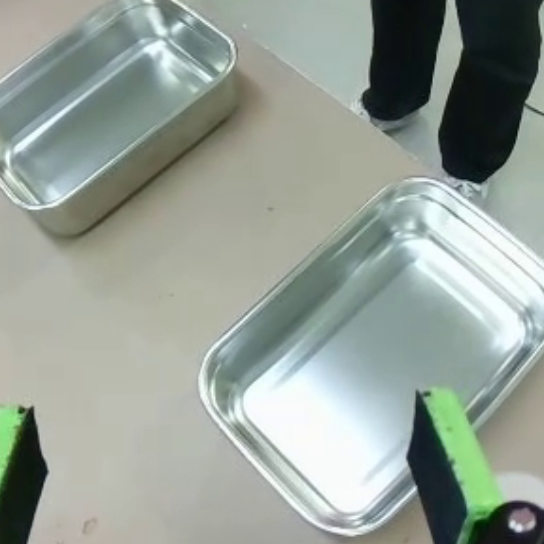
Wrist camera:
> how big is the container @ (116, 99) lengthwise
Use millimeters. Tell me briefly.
The real-world length of the container @ (116, 99) comes to approximately 190mm.
